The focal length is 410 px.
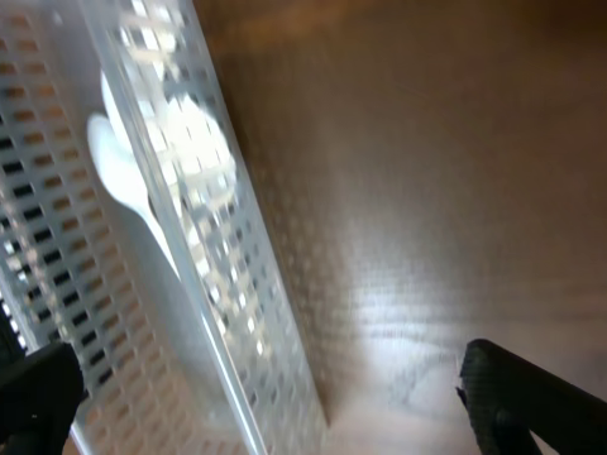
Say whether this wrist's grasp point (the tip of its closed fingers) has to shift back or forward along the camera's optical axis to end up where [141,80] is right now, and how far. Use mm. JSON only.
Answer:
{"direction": "forward", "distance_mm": 54}

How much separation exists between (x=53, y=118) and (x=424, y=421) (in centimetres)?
29.0

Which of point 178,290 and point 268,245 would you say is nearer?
point 268,245

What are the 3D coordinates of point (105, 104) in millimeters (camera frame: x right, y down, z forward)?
(-121, -75, 239)

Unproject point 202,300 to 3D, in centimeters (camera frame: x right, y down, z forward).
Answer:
(-3.9, 2.8, 15.6)

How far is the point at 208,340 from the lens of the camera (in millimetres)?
158

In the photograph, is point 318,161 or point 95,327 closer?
point 318,161

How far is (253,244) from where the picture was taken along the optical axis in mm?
220

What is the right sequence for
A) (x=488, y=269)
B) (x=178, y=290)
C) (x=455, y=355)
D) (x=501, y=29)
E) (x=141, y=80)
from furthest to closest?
1. (x=178, y=290)
2. (x=455, y=355)
3. (x=488, y=269)
4. (x=501, y=29)
5. (x=141, y=80)

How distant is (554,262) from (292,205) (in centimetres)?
13.0

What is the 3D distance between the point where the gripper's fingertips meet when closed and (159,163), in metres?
0.090

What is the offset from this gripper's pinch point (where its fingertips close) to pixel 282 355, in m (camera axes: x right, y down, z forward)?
(-0.002, 0.037, 0.133)

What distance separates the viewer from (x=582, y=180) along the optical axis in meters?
0.189

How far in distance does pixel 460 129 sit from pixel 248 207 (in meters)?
0.112

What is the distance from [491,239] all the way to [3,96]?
266 mm

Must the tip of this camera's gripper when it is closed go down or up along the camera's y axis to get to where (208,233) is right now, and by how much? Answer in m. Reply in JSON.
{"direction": "up", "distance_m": 0.032}

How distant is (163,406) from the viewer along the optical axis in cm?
28.1

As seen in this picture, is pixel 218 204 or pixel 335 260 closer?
pixel 218 204

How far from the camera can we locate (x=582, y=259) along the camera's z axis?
0.656 ft

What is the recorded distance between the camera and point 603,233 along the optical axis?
0.636 feet

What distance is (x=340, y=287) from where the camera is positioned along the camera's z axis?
24.0cm

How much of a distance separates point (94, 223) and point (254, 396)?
151 millimetres

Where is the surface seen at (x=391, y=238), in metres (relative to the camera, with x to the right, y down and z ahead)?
(0.045, 0.006, 0.222)

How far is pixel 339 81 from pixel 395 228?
0.079 meters

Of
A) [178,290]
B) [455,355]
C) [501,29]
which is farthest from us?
[178,290]

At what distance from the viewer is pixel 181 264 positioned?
152 mm

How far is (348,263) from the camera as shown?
0.766 feet
